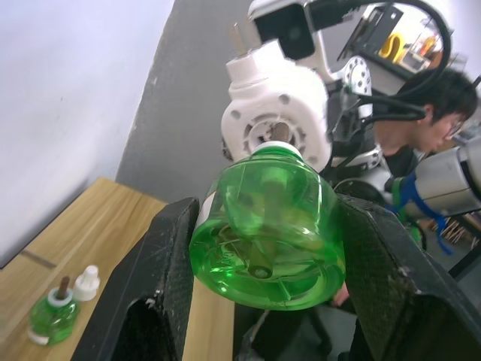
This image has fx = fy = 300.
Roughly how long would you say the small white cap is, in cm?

That's around 4.4cm.

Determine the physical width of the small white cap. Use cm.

I'd put it at 2.8cm.

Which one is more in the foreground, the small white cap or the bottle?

Closer: the bottle

